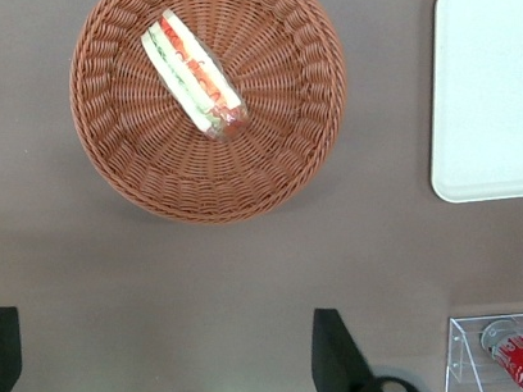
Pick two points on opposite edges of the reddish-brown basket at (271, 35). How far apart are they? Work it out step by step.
Actual size ≈ 29.0 cm
Edge pixels: (71, 85), (345, 85)
Size in the image = 345 − 71 = 274 px
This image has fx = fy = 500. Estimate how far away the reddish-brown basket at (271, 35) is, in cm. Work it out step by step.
Depth = focal length × actual size ÷ size in the image = 500 × 29.0 ÷ 274 = 52.9 cm
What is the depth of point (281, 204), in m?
0.617
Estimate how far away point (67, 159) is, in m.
0.603
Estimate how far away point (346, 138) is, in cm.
59.6
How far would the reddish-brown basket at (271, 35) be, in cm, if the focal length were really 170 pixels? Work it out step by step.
Depth = focal length × actual size ÷ size in the image = 170 × 29.0 ÷ 274 = 18.0 cm
